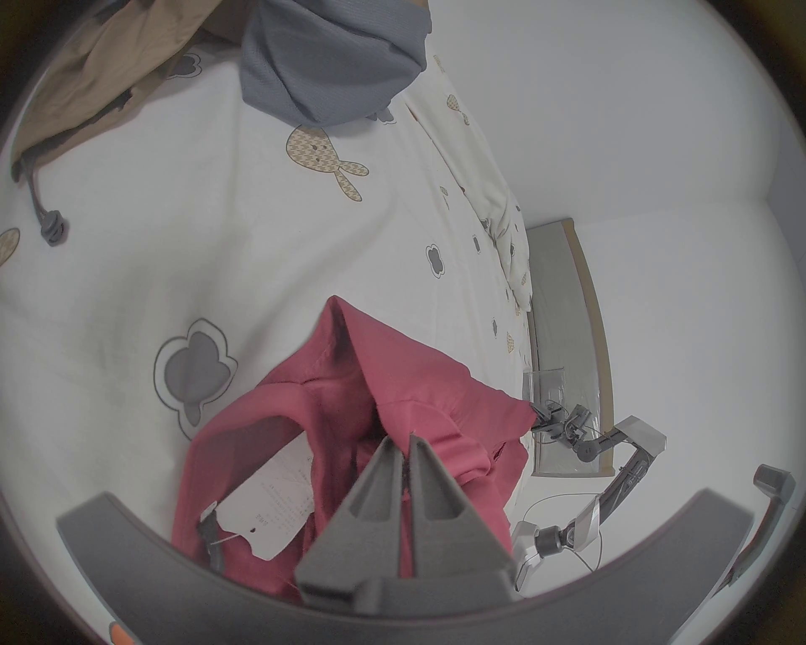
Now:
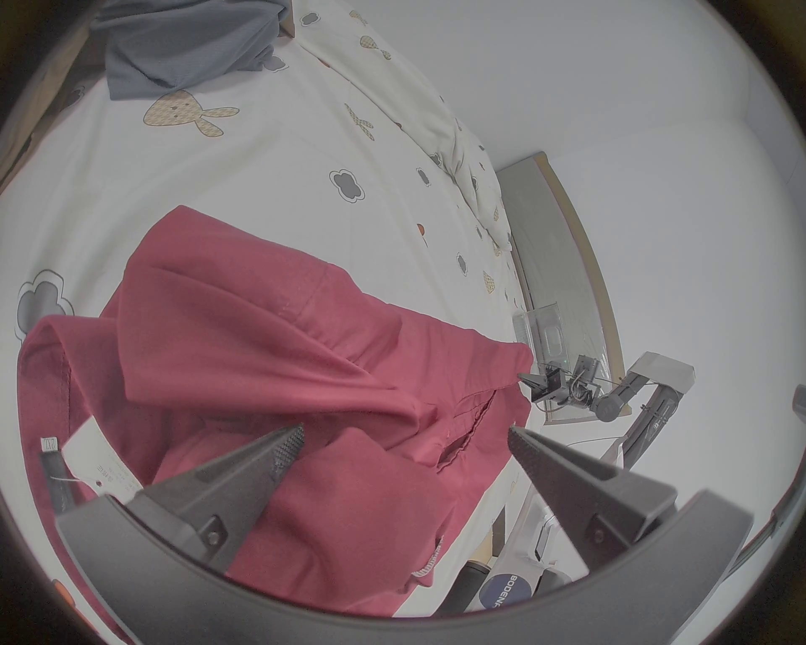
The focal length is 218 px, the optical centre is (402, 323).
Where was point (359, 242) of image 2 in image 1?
[441, 314]
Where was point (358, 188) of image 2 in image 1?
[441, 262]
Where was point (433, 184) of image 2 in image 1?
[482, 250]
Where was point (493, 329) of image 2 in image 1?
[510, 385]
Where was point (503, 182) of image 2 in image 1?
[531, 244]
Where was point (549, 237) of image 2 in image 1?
[563, 301]
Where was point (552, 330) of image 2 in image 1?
[556, 391]
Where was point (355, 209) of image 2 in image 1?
[439, 283]
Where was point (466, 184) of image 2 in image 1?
[504, 249]
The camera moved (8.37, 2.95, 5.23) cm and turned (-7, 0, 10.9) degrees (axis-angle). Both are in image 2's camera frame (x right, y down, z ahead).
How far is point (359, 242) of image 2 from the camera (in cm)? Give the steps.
In image 1: (441, 314)
Lens distortion: small
Corrected for the turn = (441, 314) rotated by (7, 0, -10.9) degrees = (437, 280)
Disparity in x = 437 - 359 = 78 px
Pixels from centre = 437 - 402 = 35 px
Depth = (focal length · move right - pixels from centre · move ahead) / disparity = (218 · 8.37 - 35 · 5.23) / 78 = (1824.66 - 183.05) / 78 = 1641.61 / 78 = 21.0 cm
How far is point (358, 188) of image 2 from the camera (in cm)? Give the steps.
In image 1: (441, 262)
Lens distortion: too large to triangulate
Depth ≈ 22.3 cm
